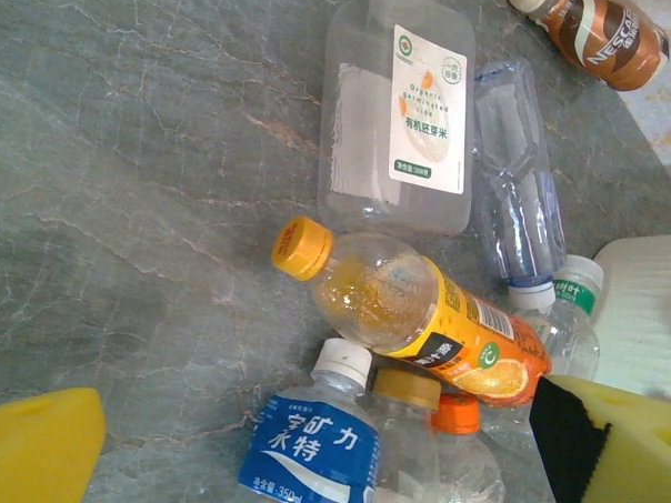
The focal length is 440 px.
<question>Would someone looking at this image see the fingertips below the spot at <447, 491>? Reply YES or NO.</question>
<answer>NO</answer>
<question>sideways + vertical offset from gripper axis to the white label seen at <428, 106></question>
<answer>2.5 inches right, 1.2 inches up</answer>
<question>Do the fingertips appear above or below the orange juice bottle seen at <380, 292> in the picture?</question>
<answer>Below</answer>
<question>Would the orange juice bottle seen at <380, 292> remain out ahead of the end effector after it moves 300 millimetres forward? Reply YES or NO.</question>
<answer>NO</answer>
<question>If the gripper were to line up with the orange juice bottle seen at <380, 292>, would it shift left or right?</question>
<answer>Right</answer>
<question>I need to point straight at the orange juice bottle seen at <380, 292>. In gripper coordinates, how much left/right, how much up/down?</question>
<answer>1.3 inches right, 2.0 inches down</answer>
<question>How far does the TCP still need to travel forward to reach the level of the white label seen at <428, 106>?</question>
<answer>7.5 inches</answer>
